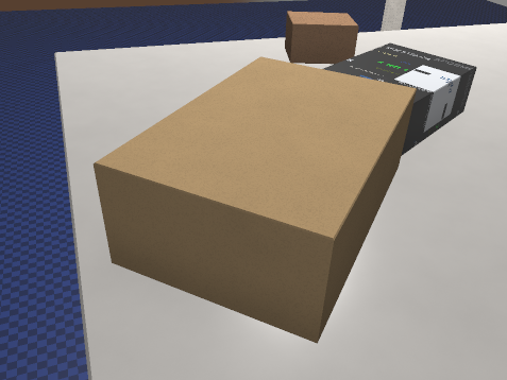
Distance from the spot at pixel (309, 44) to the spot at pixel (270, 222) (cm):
48.6 centimetres
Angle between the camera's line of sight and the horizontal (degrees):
34°
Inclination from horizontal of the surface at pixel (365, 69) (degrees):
0°
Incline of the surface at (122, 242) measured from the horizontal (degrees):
90°
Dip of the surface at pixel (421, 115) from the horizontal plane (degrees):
90°
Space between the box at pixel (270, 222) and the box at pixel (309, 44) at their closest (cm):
22.4 centimetres
